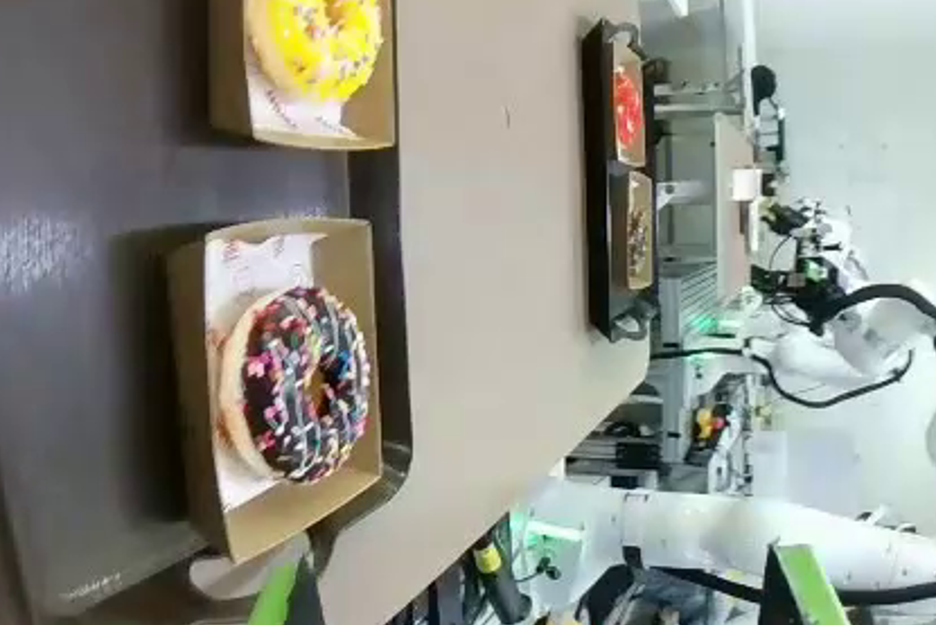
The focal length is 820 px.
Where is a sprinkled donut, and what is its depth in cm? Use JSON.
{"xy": [294, 357], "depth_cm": 36.0}
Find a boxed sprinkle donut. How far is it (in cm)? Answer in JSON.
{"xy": [274, 305], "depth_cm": 35.6}
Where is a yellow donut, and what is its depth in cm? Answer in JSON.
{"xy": [314, 12], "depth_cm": 36.1}
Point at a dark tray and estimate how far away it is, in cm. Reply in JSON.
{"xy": [98, 165], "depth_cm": 29.2}
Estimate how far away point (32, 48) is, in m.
0.26
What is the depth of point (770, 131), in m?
4.30
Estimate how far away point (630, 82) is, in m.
0.99
